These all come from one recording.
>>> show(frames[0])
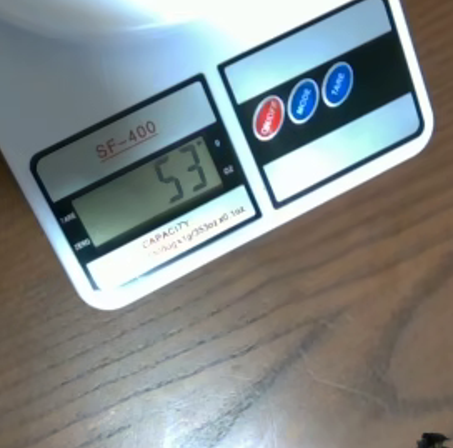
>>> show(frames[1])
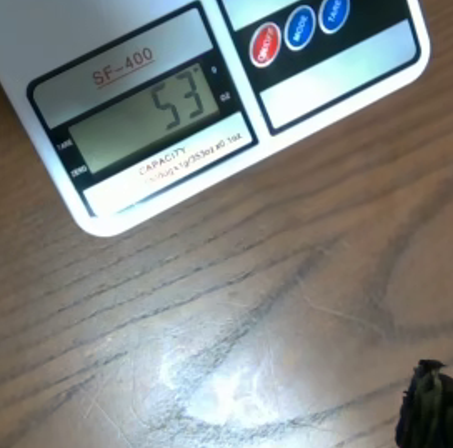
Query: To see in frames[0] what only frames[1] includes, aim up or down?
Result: down
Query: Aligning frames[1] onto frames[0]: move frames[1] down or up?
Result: down
